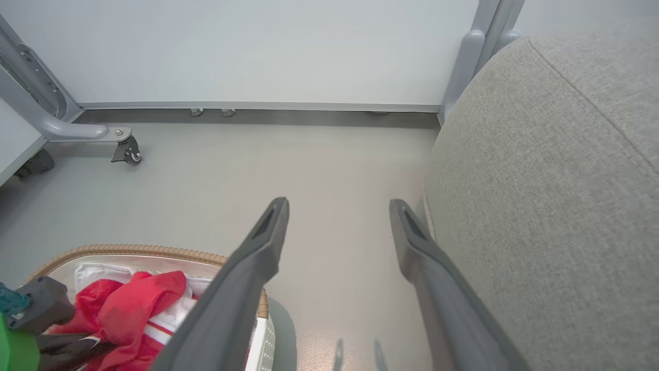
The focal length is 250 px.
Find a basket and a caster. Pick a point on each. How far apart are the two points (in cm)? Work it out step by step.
Basket: pixel (158, 259), depth ≈ 29.3 cm
Caster: pixel (126, 152), depth ≈ 55.2 cm
Gap across the image ≈ 29.6 cm
Depth gap = 55.2 - 29.3 = 25.9 cm
Distance = sqrt(gap across the image^2 + depth gap^2) = sqrt(29.6^2 + 25.9^2) = 39.3 cm
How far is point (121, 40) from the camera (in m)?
0.504
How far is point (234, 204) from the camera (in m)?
0.506
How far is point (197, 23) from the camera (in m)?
0.470
